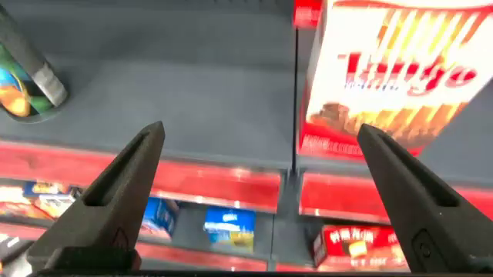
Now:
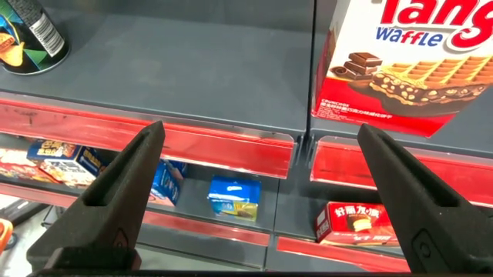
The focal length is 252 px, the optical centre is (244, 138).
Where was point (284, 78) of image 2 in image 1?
[270, 116]
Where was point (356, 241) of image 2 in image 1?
[353, 266]
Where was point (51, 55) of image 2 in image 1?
[53, 102]
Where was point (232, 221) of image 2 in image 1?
[229, 251]
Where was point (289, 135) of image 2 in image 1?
[276, 170]
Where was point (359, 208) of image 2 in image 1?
[353, 231]
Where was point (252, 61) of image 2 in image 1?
[240, 101]
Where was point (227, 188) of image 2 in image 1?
[223, 217]
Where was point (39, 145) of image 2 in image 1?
[34, 182]
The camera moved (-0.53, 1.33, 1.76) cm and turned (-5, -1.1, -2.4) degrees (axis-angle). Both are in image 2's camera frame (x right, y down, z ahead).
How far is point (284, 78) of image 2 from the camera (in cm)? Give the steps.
In image 1: (270, 116)
Lens distortion: small
Without the rotation = (270, 116) rotated by (5, 1.1, 2.4) degrees = (277, 95)
Disparity in y = 95 - 78 = 17 px
Pixels from centre = 95 - 138 = -43 px
Depth = (focal length * move down - pixels from centre * move ahead) / disparity = (252 * 1.33 - (-43) * 1.76) / 17 = (335.16 - (-75.68)) / 17 = 410.84 / 17 = 24.2 cm
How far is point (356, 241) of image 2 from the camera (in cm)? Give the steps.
In image 1: (353, 266)
Lens distortion: small
Without the rotation = (353, 266) rotated by (5, 1.1, 2.4) degrees = (349, 245)
Disparity in x = 349 - 356 = -7 px, too small to triangulate
Depth by eye ≈ 49.0 cm
